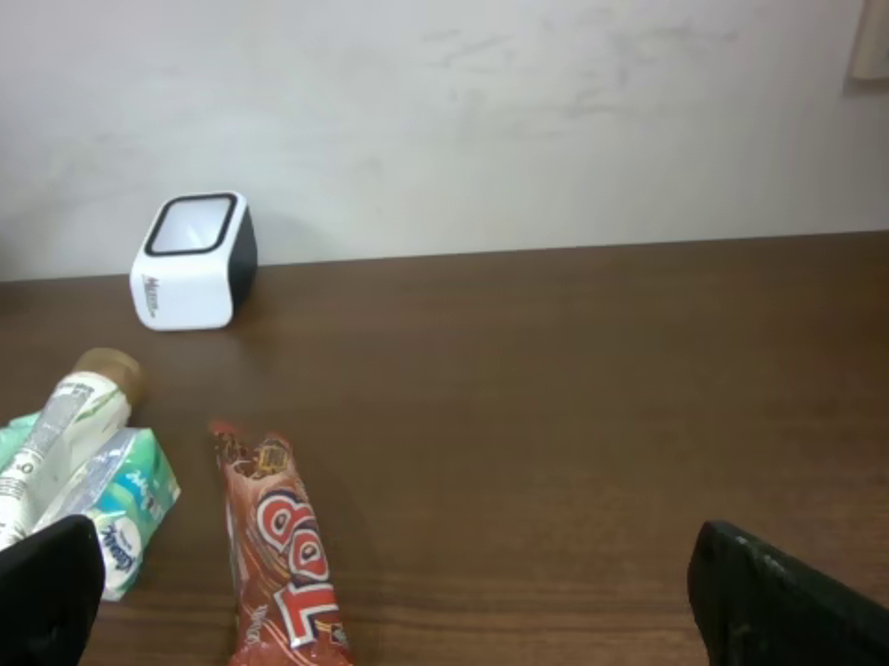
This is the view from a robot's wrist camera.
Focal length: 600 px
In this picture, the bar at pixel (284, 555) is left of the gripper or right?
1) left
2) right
1
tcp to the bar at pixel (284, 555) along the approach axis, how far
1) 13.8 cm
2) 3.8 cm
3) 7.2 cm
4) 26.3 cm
1
